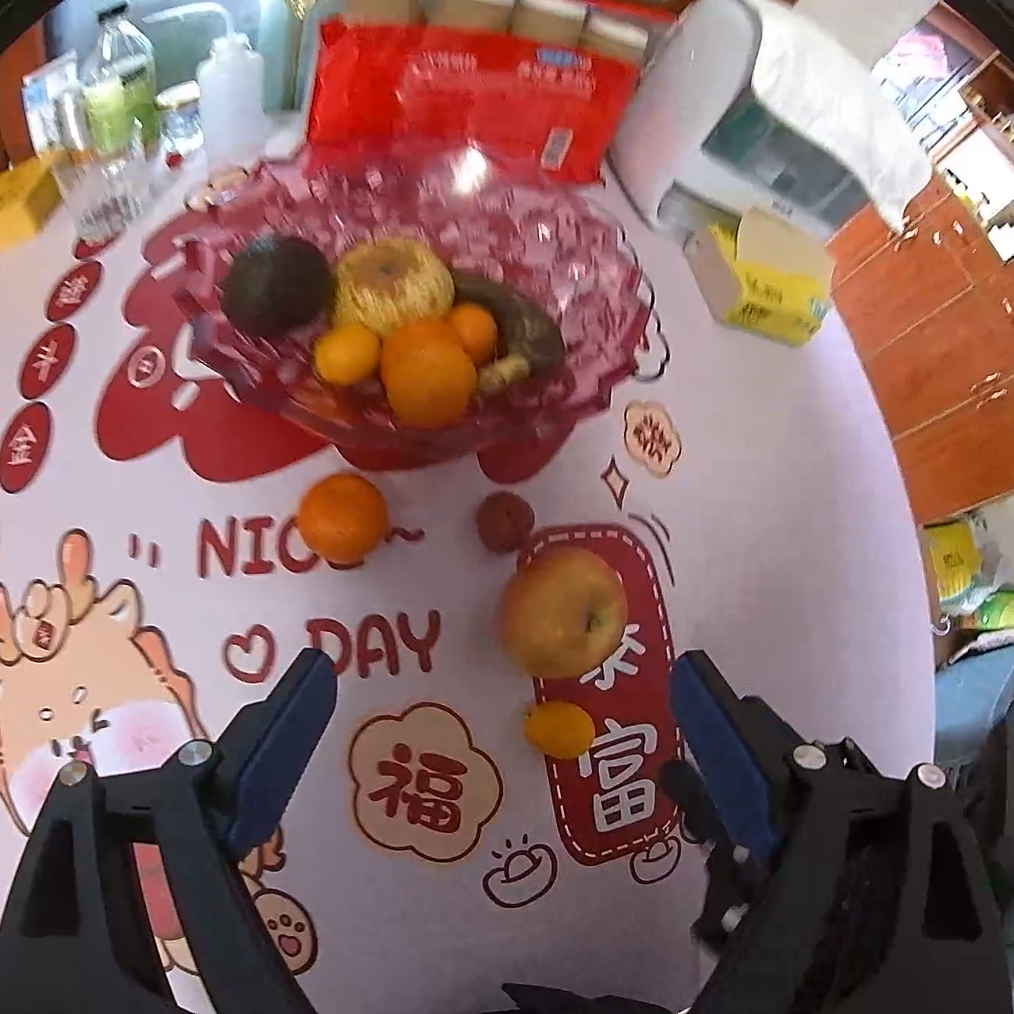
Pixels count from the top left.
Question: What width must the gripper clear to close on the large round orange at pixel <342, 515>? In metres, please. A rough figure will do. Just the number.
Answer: 0.04

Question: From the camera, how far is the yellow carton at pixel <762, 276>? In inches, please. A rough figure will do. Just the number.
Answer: 14

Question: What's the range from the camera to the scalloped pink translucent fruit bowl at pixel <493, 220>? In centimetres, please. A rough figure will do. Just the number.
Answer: 30

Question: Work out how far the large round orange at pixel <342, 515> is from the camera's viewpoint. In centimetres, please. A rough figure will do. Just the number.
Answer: 21

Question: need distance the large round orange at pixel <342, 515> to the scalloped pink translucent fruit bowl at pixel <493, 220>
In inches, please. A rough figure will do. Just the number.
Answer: 10

